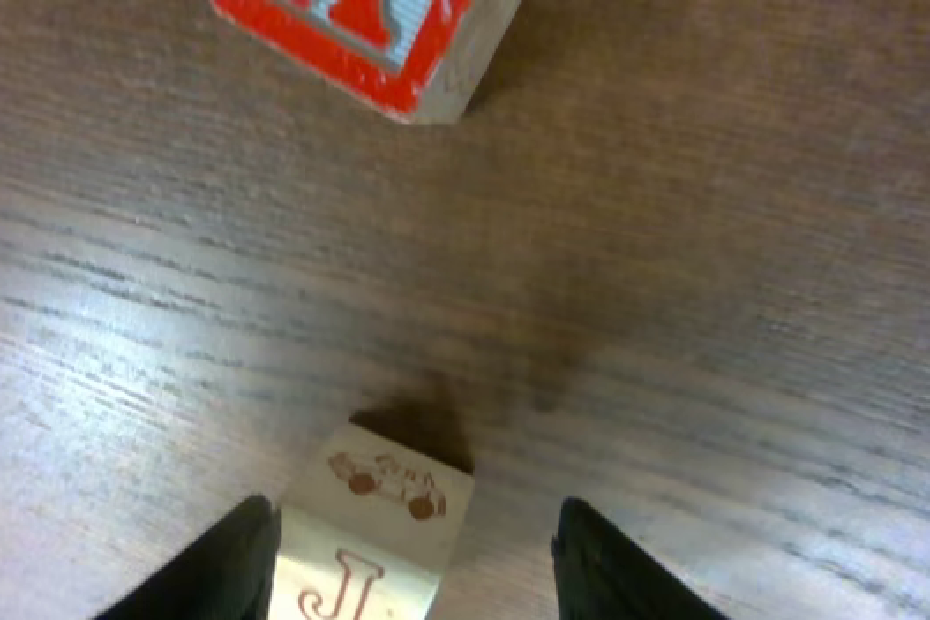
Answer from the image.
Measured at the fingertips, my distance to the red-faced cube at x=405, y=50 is seven centimetres.
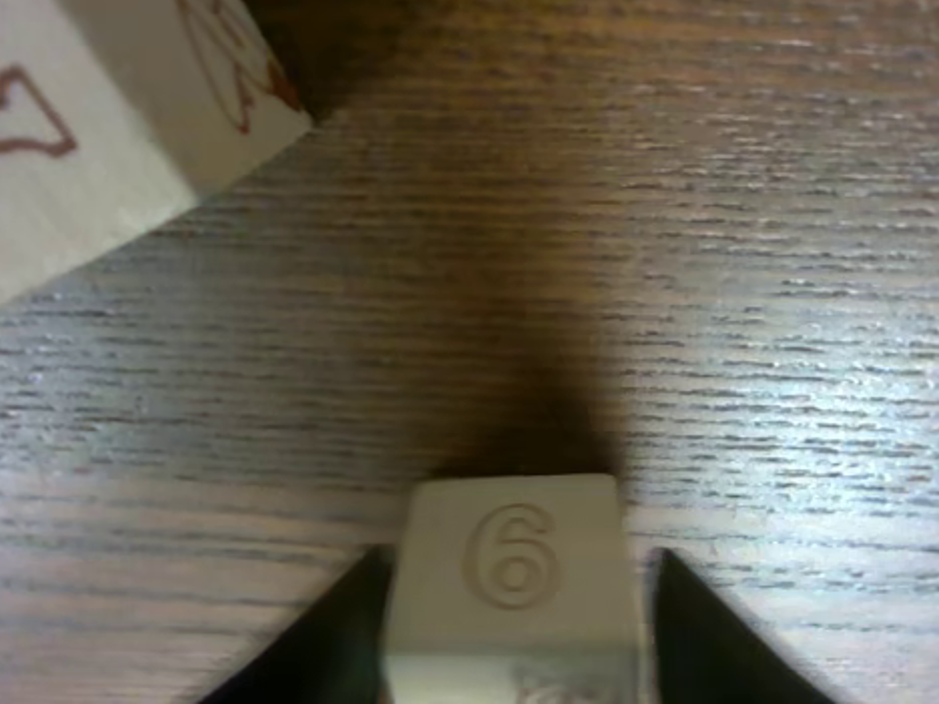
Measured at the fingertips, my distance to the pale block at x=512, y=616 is two centimetres.
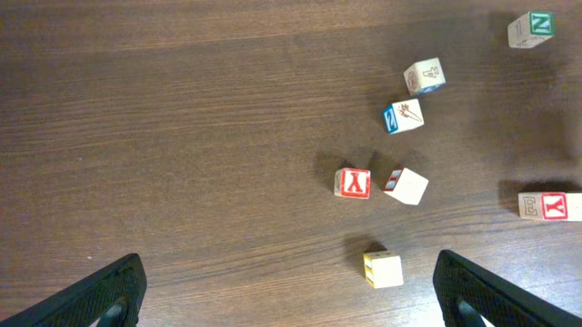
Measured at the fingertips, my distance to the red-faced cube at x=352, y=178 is twenty-three centimetres.
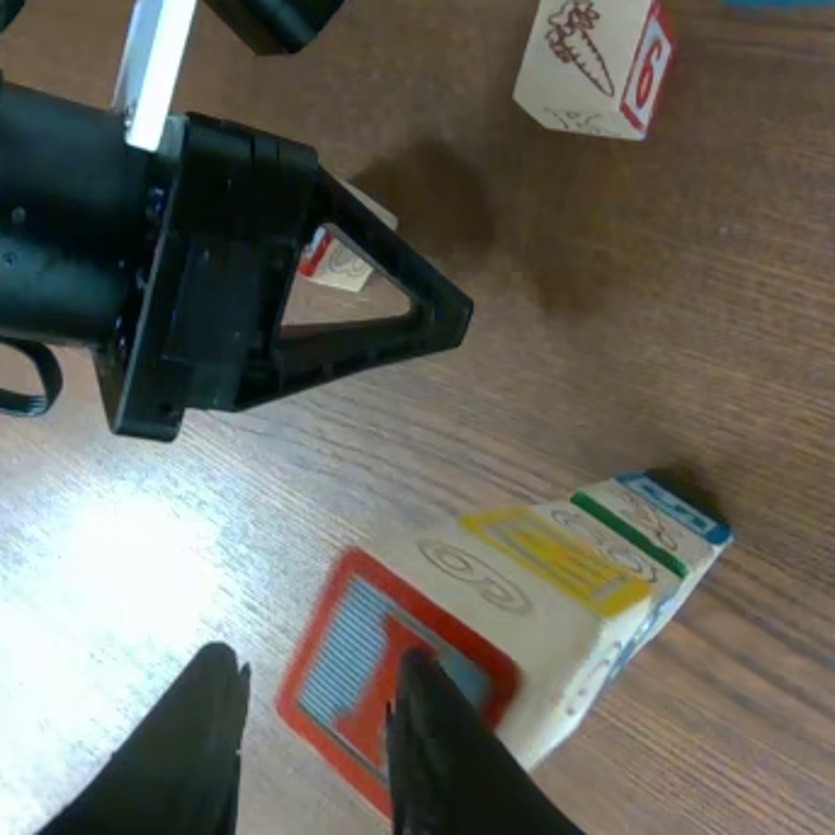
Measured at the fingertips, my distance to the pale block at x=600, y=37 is nineteen centimetres.
